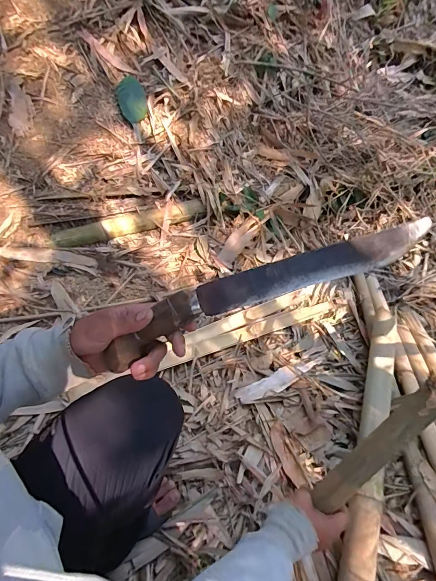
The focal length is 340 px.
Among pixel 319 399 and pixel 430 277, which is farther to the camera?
pixel 430 277

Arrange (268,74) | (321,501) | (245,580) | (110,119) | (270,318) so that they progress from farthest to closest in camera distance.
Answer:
1. (268,74)
2. (110,119)
3. (270,318)
4. (321,501)
5. (245,580)

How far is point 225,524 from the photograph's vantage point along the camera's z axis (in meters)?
0.73

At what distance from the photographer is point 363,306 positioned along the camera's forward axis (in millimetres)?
1150

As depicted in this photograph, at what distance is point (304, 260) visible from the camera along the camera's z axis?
0.35 meters

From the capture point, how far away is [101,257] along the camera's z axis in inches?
44.35

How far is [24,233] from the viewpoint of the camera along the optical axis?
106.1 cm

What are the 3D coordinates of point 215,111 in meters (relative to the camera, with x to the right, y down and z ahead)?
(-0.011, -0.694, 1.322)

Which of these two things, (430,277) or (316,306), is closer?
(316,306)

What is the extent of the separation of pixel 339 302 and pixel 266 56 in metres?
1.08

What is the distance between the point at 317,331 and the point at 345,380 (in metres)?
0.18

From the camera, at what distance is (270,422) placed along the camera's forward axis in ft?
2.89

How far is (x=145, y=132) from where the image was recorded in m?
1.27

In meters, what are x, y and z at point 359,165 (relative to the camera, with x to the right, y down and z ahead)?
(0.582, -0.513, 1.403)

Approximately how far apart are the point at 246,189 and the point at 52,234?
0.68 meters

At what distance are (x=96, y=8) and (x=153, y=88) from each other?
1.169ft

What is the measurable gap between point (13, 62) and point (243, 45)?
890mm

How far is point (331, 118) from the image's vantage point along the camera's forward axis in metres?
1.43

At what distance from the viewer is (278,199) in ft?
4.21

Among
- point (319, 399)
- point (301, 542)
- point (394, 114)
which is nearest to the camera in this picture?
point (301, 542)

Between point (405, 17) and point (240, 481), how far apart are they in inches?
103.96

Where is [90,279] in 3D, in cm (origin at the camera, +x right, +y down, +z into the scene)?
(-40.6, -3.6, 110.0)

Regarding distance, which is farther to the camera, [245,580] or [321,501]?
[321,501]
